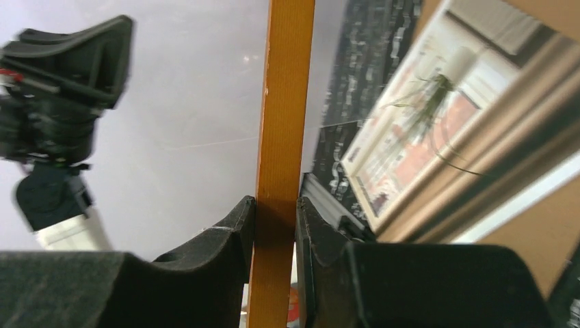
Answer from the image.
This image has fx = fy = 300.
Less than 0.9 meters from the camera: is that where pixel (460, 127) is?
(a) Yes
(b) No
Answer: a
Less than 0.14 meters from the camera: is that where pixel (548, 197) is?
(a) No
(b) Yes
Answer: a
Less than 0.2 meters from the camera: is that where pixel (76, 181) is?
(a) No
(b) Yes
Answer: a
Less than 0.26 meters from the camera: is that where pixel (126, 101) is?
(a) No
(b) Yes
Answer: a
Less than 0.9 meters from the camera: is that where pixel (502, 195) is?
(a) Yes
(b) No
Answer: a
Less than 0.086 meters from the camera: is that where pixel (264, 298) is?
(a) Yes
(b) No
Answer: b
